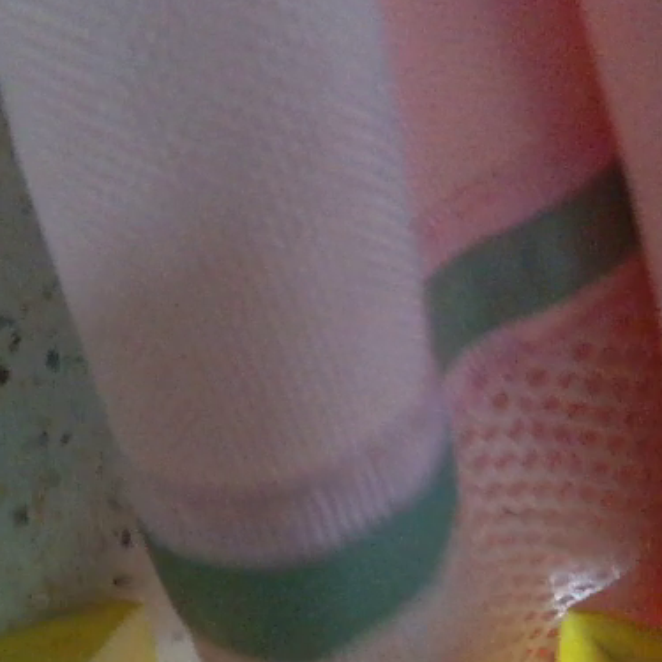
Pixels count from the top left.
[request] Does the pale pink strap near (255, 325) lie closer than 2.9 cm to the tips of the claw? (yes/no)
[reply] No
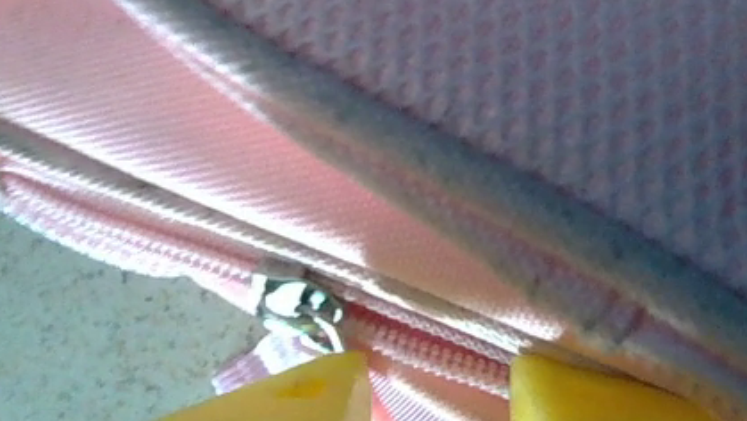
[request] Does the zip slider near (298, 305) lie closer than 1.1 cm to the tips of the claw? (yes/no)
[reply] No
